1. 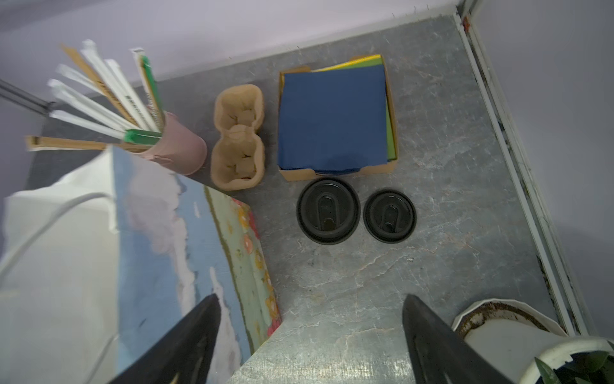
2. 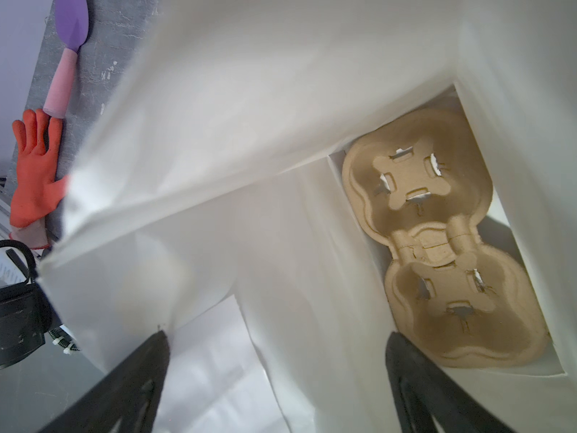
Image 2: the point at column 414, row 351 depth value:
84 mm
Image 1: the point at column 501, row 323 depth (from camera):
300 mm
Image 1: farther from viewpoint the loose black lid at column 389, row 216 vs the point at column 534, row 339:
the loose black lid at column 389, row 216
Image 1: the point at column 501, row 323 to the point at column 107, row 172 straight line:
492 mm
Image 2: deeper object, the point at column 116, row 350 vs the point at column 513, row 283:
the point at column 513, row 283
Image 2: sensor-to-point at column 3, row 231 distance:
435 mm
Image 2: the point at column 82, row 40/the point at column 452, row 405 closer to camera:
the point at column 452, row 405
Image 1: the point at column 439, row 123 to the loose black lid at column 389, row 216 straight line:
201 mm
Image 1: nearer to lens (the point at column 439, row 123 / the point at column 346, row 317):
the point at column 346, row 317
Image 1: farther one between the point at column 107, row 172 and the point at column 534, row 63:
the point at column 534, row 63
